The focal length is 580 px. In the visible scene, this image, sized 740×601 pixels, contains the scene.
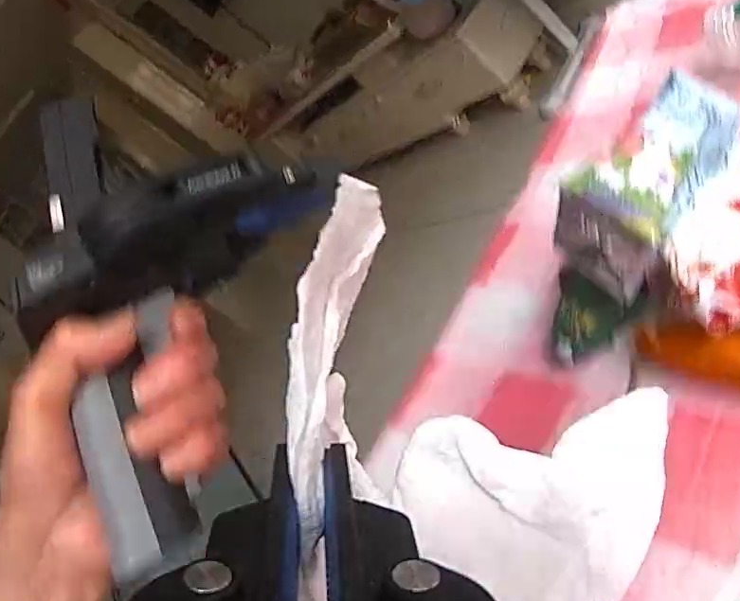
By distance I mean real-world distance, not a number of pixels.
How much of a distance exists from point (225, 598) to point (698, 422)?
0.665ft

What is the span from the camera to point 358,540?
0.091 m

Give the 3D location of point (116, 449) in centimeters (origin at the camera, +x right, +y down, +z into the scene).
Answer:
(-9.1, 5.3, 19.1)

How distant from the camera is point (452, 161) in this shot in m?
1.793

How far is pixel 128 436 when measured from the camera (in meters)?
0.191

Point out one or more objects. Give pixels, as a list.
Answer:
- white tissue [331, 293]

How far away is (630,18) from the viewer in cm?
43.6

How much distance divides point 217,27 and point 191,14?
0.533 feet

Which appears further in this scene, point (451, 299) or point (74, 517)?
point (451, 299)

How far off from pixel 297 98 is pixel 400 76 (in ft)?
2.165

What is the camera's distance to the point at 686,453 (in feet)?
0.660

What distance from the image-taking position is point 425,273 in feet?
4.896

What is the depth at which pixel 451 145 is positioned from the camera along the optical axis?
189.1cm

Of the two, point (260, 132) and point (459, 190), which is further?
point (260, 132)

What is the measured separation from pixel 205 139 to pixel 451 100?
2697 millimetres

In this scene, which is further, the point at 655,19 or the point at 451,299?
the point at 451,299

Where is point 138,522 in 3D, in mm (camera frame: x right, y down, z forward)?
(-79, 77, 180)

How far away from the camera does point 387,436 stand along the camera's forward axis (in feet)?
1.196
